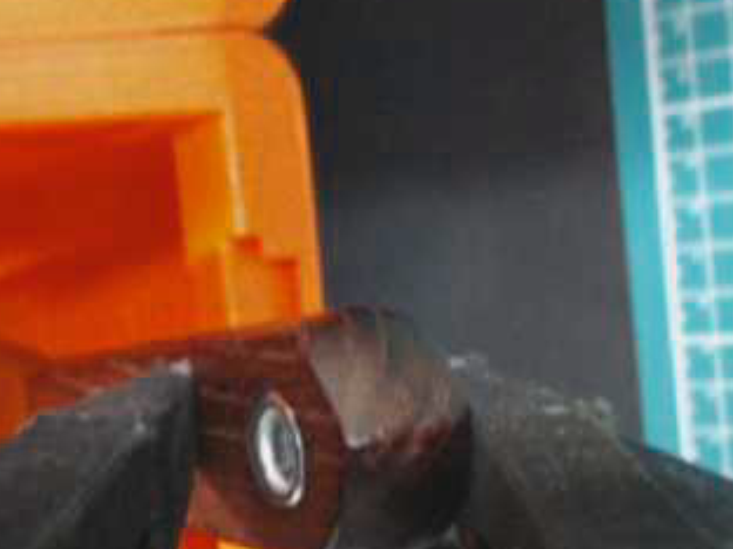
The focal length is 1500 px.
Q: depth from camera for the container rack @ (238, 130)
(in millimetres) A rough figure will do. Tell me briefly.
A: About 202 mm.
Q: If I'm looking through this camera, how far away is the spot at (106, 15)? (in millimetres) A rough figure will do. Tell me briefly.
A: The spot at (106, 15) sits about 194 mm away.
Q: how far away is the spot at (104, 66) from the camera in this shot
(in millimetres) A rough figure will do. Tell me briefly.
A: The camera is 194 mm from the spot at (104, 66).
Q: How far does the camera sit from the spot at (461, 99)? (in millimetres) A rough figure will do. Tell me briefly.
A: About 368 mm from the camera.
Q: Is the spot at (62, 76) nearer the camera than the spot at (729, 317) is? (Y/N)
A: Y
Q: Camera distance of the spot at (184, 156)? (in millimetres) A rough figure will do. Tell me briefly.
A: The camera is 206 mm from the spot at (184, 156).
